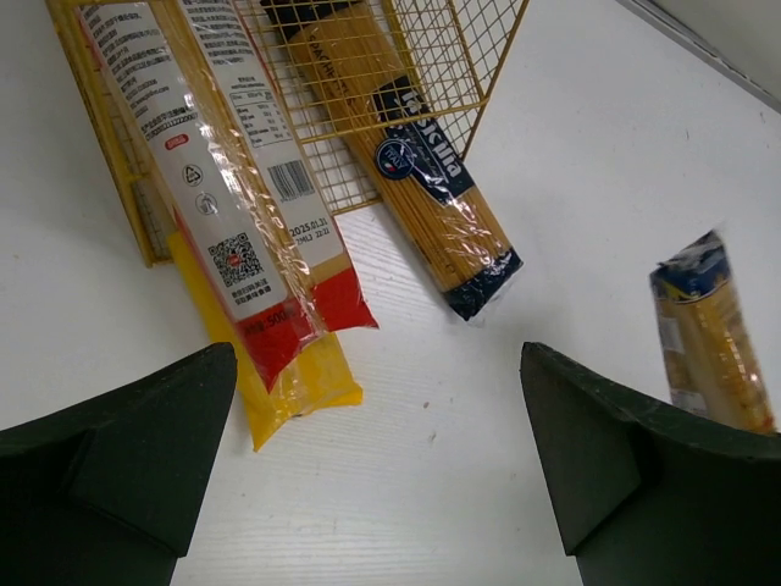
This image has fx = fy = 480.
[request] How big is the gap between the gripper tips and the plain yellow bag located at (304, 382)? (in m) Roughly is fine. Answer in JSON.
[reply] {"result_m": 0.18}
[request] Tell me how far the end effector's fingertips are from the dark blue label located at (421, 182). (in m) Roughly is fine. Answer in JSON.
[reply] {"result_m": 0.25}
